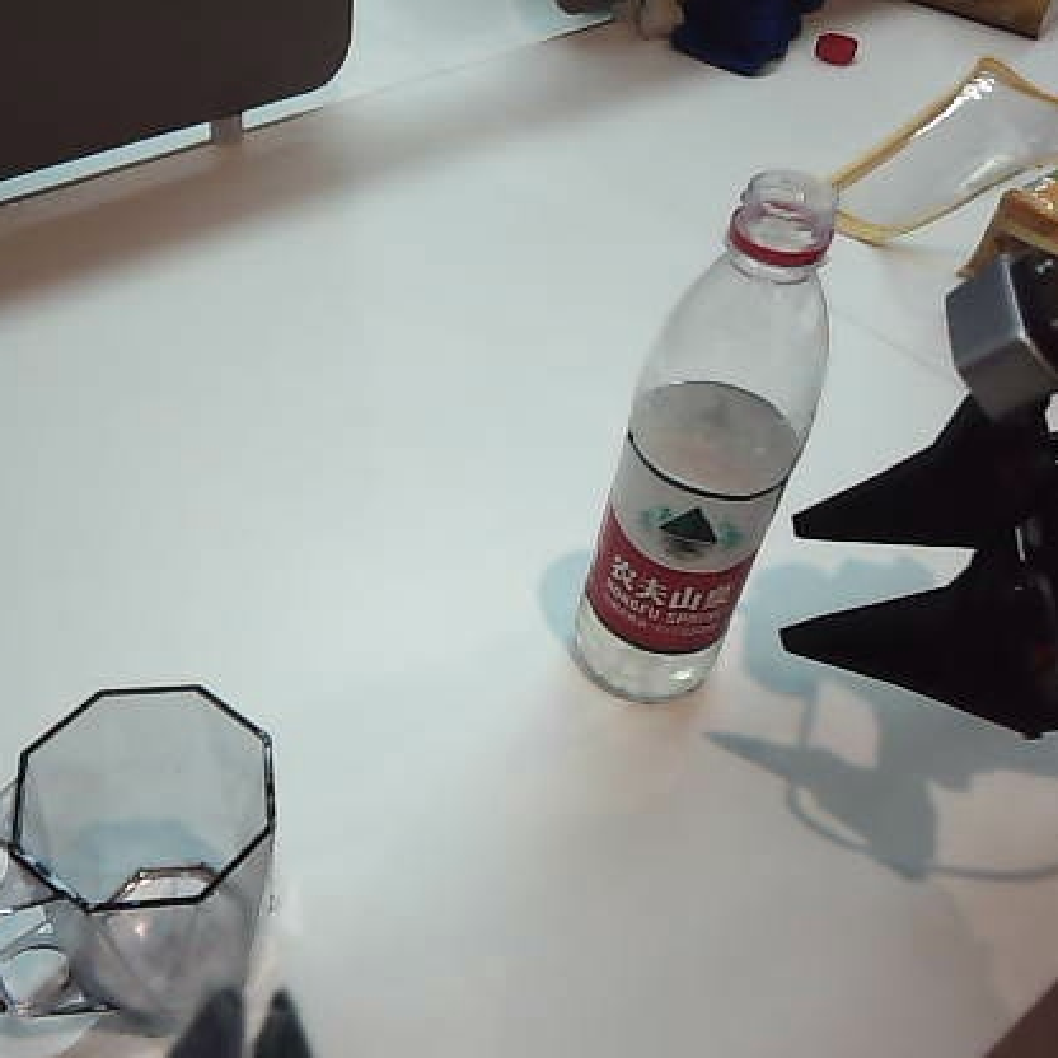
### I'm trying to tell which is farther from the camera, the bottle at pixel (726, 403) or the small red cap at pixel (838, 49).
small red cap

